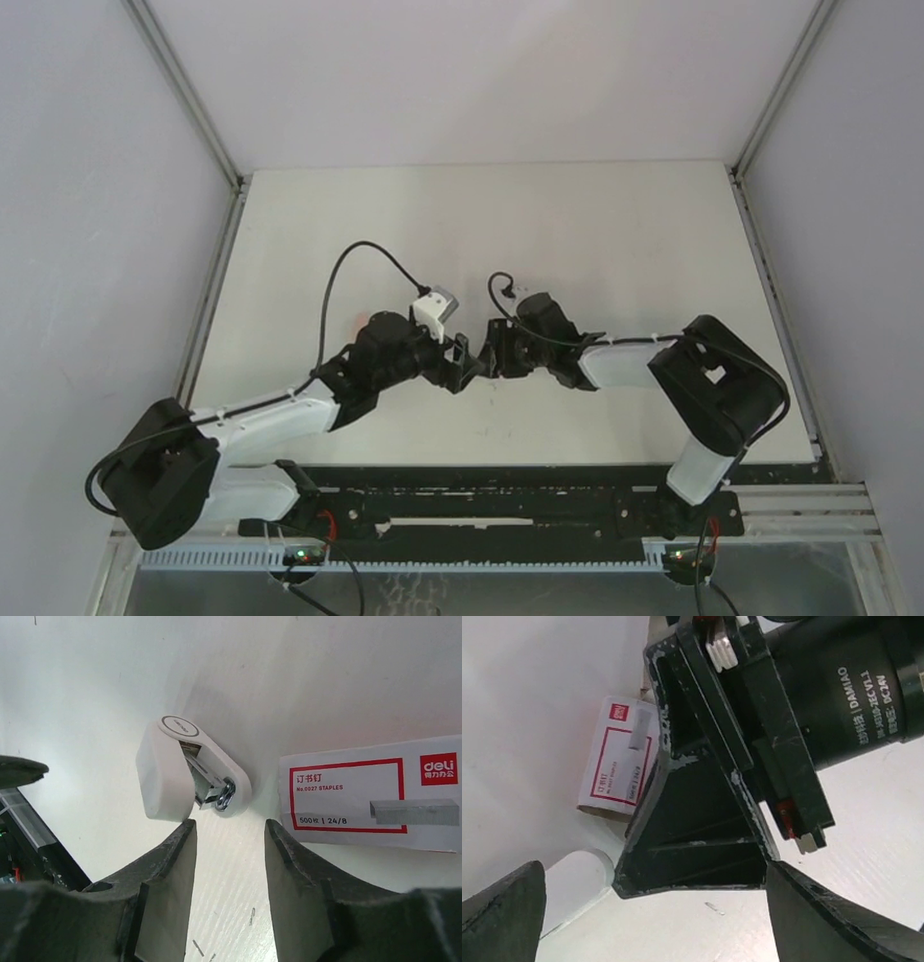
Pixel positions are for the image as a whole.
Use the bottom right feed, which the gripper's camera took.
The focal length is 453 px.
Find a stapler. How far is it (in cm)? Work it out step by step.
Pixel: (576, 879)
Edge pixels: (553, 866), (584, 911)
Apparent span = √((584 - 553)² + (911 - 866)²) = 55 px
Real span ≈ 2.5 cm
Distance from the camera = focal length × real span / apparent span = 453 × 2.5 / 55 = 20.6 cm
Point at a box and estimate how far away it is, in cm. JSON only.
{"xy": [618, 754], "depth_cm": 24.7}
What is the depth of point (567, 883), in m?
0.196
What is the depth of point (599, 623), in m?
0.282
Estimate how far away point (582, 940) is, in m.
0.233
